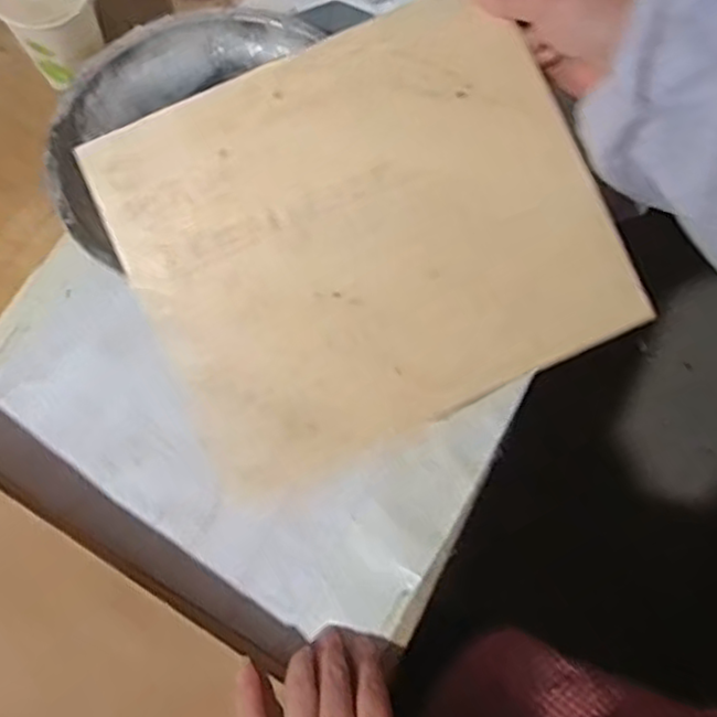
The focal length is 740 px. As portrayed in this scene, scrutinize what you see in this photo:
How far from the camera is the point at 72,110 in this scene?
0.529 meters

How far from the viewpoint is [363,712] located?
0.420 m

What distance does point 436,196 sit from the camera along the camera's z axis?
45.0 centimetres

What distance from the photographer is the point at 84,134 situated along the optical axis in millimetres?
540

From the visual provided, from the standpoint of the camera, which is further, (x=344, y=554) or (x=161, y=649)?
(x=344, y=554)

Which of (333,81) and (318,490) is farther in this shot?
(318,490)

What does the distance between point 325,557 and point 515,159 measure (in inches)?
11.10

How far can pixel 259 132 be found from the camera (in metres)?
0.446

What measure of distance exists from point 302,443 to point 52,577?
6.29 inches

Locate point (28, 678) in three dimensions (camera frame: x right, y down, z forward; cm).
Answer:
(-18.1, 17.5, 42.8)

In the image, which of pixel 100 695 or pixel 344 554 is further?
pixel 344 554

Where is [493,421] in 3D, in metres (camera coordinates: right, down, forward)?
(0.096, 0.045, 0.526)

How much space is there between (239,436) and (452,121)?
229 mm

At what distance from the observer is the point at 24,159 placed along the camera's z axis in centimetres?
59.6

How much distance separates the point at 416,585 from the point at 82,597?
20.0 cm

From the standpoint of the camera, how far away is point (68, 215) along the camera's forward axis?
49.9 cm

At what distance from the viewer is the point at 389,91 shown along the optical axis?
0.445 metres

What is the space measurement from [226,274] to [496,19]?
22.7cm

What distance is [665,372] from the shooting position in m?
1.241

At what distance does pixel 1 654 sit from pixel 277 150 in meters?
0.324

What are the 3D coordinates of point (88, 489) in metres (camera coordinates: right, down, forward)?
(-0.178, 0.086, 0.508)
